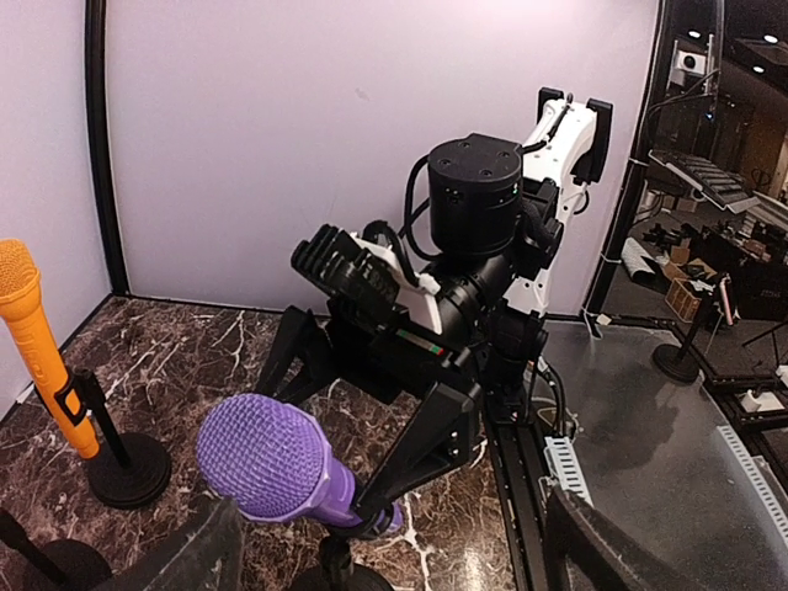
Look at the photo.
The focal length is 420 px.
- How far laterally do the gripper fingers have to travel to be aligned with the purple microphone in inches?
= left by 1.7
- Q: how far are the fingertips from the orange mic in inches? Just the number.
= 12.2
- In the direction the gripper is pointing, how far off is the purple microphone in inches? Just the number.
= 1.5
